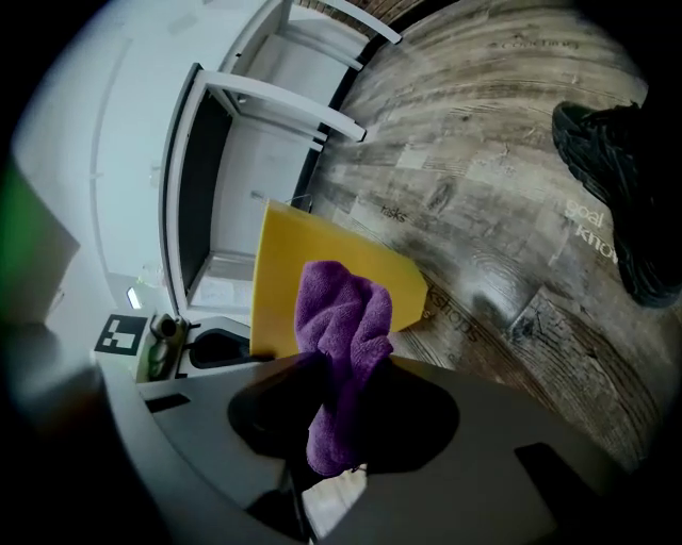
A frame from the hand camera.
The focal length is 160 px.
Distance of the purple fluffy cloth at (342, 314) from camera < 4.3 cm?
no
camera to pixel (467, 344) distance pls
~21.7 cm
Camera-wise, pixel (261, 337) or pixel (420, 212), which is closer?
pixel (261, 337)
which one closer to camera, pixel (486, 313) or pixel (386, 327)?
pixel (386, 327)
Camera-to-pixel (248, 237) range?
~130.5 cm
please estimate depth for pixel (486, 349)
~18.7 cm
